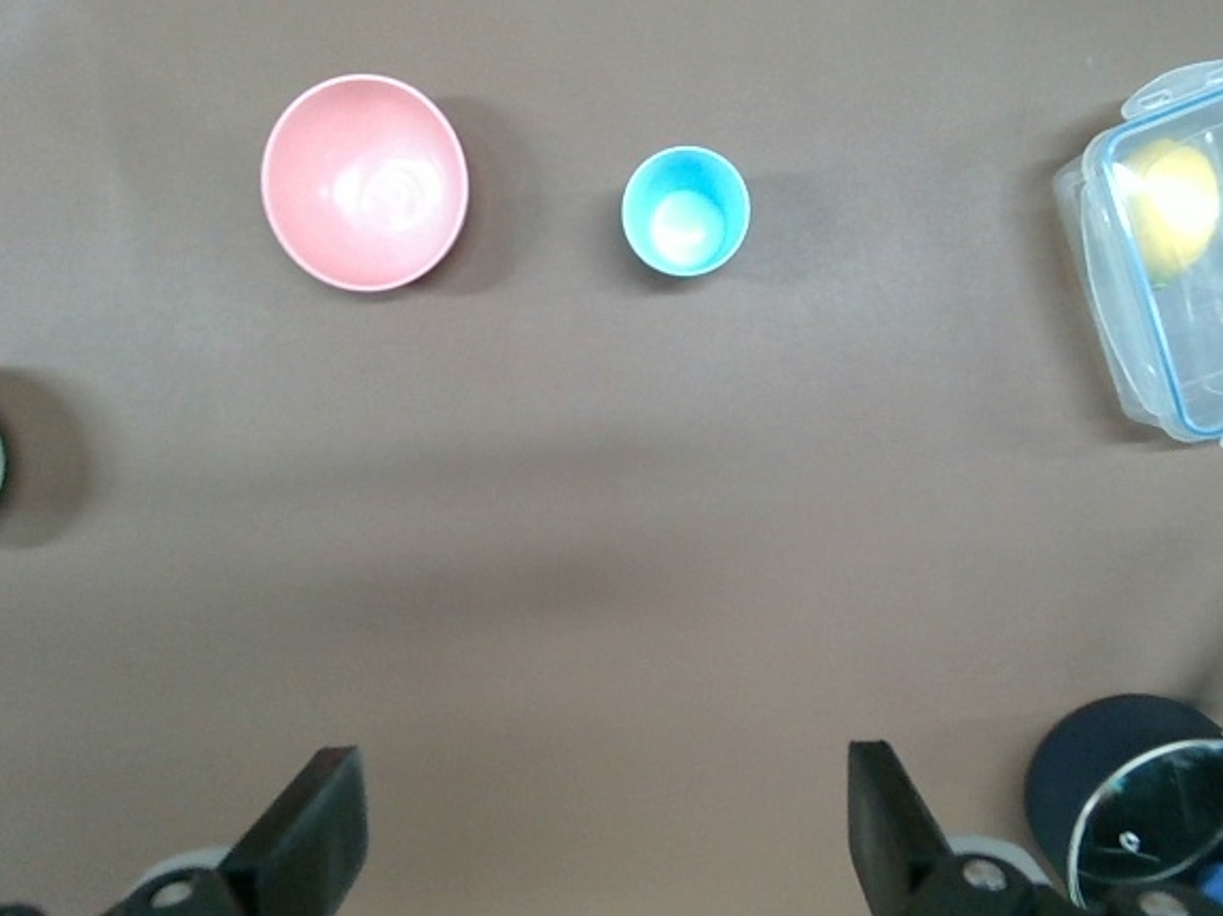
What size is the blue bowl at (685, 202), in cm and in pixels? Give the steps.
Real size ≈ 8.3 cm
Opposite edges: (640, 257), (732, 165)
Size in pixels = √((732 - 640)² + (257 - 165)²) = 130 px
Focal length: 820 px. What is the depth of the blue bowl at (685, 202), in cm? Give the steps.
Depth = focal length · real size / size in pixels = 820 · 8.3 / 130 = 52.4 cm
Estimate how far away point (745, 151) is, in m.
0.562
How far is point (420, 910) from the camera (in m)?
0.656
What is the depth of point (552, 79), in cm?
55.9
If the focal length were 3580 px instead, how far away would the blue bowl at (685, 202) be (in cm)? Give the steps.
Depth = focal length · real size / size in pixels = 3580 · 8.3 / 130 = 228.6 cm
